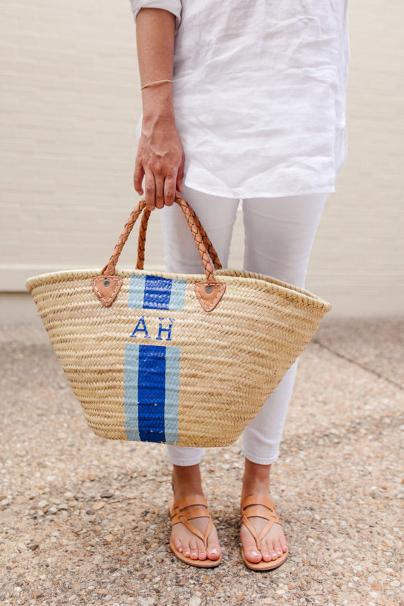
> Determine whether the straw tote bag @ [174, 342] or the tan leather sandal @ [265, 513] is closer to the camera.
straw tote bag
